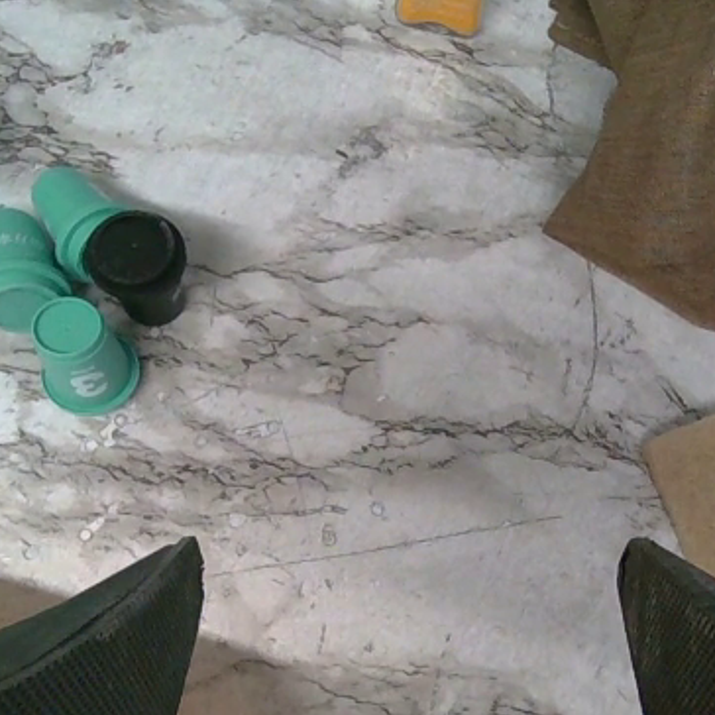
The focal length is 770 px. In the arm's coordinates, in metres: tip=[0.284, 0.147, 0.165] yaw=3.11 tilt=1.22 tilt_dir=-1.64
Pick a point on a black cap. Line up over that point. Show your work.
Black cap: at (136, 250)
Spot straight below the gripper: (366, 653)
Error right in the image ≈ -0.089 m
Error up in the image ≈ 0.137 m
Image right, in the arm's axes = (cos(yaw), sin(yaw)) = (cos(3.11), sin(3.11)) = (-1.000, 0.032)
Image up, in the arm's axes = (-sin(yaw), cos(yaw)) = (-0.032, -1.000)
Move = error right × image right + error up × image up = -0.089 × (-1.000, 0.032) + 0.137 × (-0.032, -1.000) = (0.085, -0.140) m
Target = tip + move = (0.284, 0.147) + (0.085, -0.140) = (0.369, 0.007) m
Length of the move = √(0.085² + (-0.140)²) = 0.164 m
Lined up before the move (within 0.02 m)? 0.164 ≥ 0.02, so no
